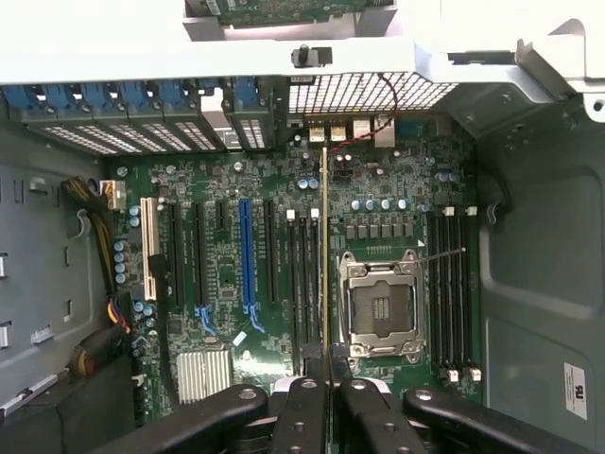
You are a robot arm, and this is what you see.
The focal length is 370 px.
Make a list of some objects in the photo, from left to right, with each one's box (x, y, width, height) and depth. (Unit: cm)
- black cable bundle: [60, 176, 55, 121], 25.3 cm
- green motherboard: [109, 120, 372, 304], 32.8 cm
- white PCI slot: [140, 198, 20, 103], 30.9 cm
- black cable bundle: [148, 254, 32, 156], 30.5 cm
- black memory slot: [168, 203, 17, 104], 31.6 cm
- silver heatsink: [177, 350, 56, 54], 31.8 cm
- black memory slot: [194, 202, 15, 104], 31.9 cm
- black memory slot: [216, 201, 11, 30], 31.7 cm
- blue expansion slot: [239, 199, 26, 134], 31.8 cm
- black memory slot: [264, 200, 15, 105], 31.9 cm
- black memory slot: [288, 222, 13, 153], 32.6 cm
- black memory slot: [299, 218, 12, 125], 32.6 cm
- black memory slot: [310, 219, 10, 121], 32.8 cm
- black memory slot: [427, 214, 16, 153], 33.4 cm
- black memory slot: [436, 216, 17, 152], 33.2 cm
- black memory slot: [447, 216, 17, 152], 33.2 cm
- black memory slot: [458, 217, 18, 148], 33.3 cm

